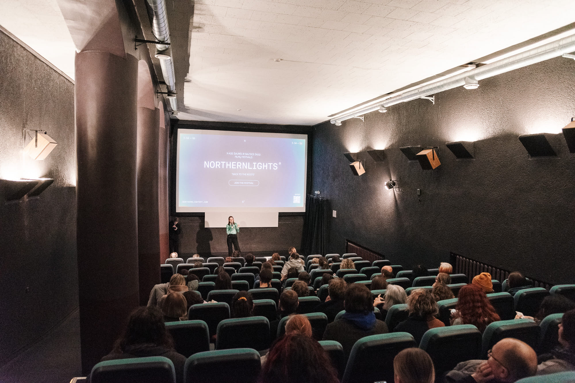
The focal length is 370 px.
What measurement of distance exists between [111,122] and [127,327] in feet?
7.53

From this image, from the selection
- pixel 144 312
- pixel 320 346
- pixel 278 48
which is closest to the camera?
pixel 320 346

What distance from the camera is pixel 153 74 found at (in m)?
6.64

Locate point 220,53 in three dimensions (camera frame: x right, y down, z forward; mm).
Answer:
(-989, -2041, 5402)

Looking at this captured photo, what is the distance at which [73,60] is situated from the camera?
5367 millimetres

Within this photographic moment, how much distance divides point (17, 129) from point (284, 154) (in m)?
8.57

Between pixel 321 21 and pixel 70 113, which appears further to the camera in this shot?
pixel 70 113

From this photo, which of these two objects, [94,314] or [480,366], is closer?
[480,366]

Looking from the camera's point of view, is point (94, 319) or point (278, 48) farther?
point (278, 48)

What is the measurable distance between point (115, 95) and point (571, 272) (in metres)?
5.44

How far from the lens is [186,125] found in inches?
492

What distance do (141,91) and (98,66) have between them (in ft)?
10.3

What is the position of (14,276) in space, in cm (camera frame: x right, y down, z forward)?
(-327, 102, 438)

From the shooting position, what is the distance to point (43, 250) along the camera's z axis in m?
5.23

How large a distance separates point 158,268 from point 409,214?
5079 millimetres

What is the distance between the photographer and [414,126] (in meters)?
7.39

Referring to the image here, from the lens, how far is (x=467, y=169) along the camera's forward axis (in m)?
5.94

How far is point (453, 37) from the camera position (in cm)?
435

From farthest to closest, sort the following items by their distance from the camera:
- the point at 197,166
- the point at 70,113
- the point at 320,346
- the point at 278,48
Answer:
the point at 197,166 > the point at 70,113 > the point at 278,48 > the point at 320,346

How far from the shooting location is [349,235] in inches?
409

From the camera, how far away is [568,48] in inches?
151

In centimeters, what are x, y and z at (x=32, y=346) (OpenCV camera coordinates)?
(-333, 203, 478)

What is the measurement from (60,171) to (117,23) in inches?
134
